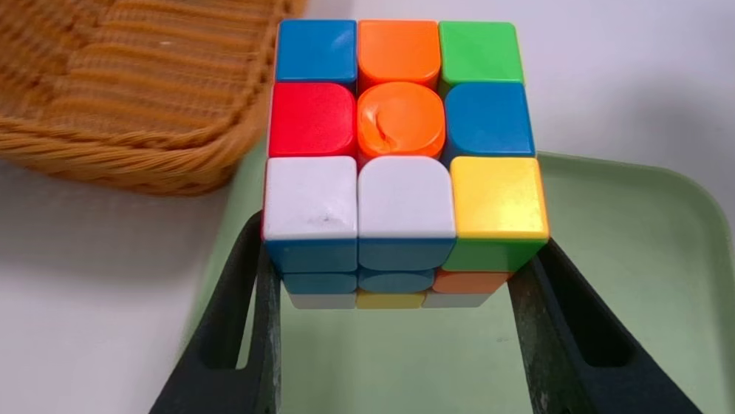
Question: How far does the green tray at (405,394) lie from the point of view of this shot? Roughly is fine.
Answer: Around 23 cm.

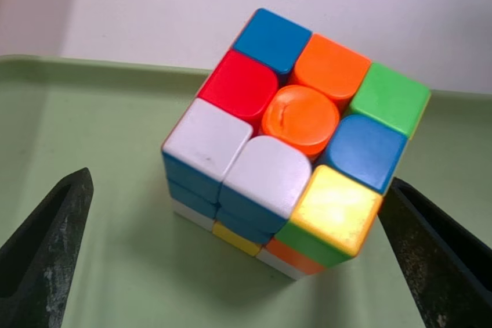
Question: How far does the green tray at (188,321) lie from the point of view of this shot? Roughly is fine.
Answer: Around 14 cm.

